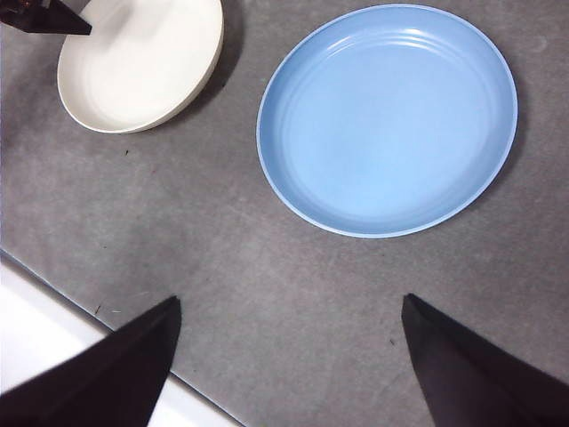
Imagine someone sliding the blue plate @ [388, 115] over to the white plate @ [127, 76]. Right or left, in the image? left
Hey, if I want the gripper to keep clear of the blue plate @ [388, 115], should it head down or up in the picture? down
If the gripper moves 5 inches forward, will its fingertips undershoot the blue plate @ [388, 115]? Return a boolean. true
